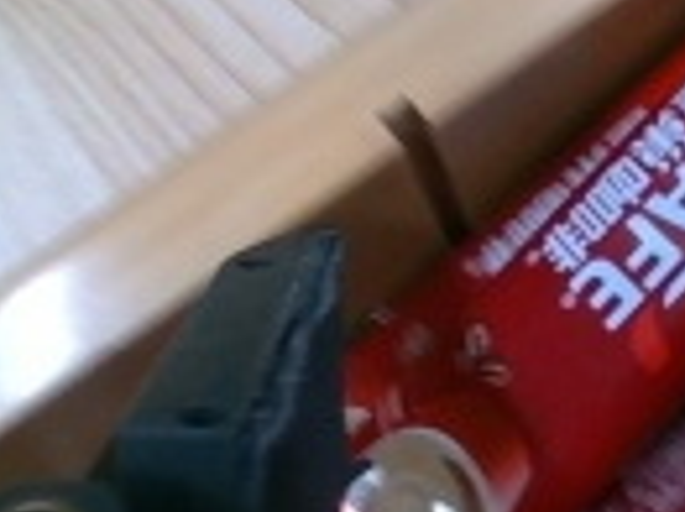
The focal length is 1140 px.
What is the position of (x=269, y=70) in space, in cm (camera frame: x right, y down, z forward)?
(-1.1, -3.1, 19.2)

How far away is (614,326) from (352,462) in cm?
3.0

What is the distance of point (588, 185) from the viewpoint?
0.108 metres

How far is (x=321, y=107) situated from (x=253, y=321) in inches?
1.22

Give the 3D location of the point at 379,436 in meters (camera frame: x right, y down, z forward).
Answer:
(0.004, 0.018, 0.115)

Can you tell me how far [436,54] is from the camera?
0.340 ft

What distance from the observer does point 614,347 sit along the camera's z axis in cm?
10.3

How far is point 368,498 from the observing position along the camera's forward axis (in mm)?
114

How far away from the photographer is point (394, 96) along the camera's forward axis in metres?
0.103

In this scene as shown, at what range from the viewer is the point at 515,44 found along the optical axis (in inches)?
4.02

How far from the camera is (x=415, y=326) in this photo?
118 mm

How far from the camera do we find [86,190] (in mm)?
194

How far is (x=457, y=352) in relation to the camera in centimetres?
11.3

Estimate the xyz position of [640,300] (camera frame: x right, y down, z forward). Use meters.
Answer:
(0.028, 0.004, 0.102)
